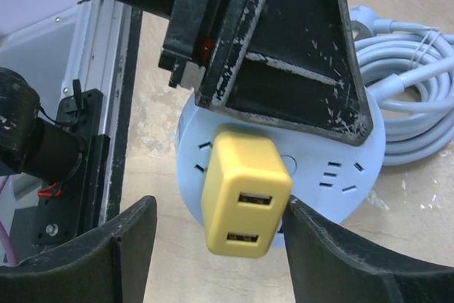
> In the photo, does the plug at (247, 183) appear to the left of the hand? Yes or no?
No
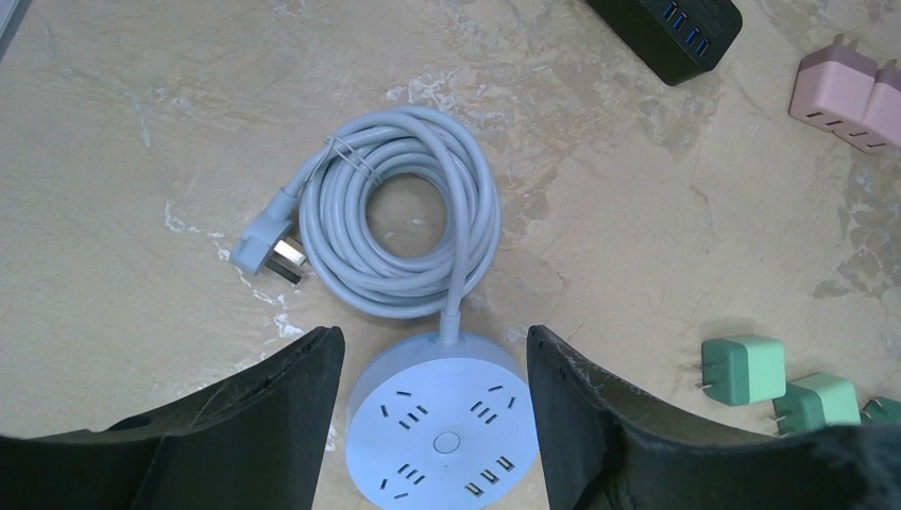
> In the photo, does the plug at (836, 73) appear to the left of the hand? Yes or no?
No
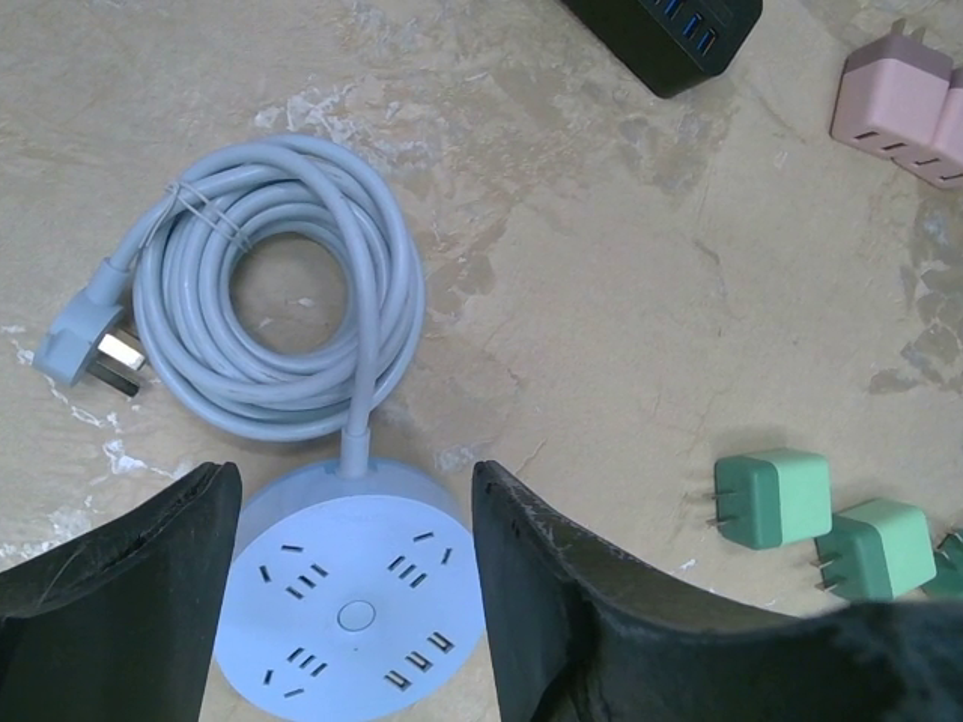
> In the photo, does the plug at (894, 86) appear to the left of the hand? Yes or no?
No
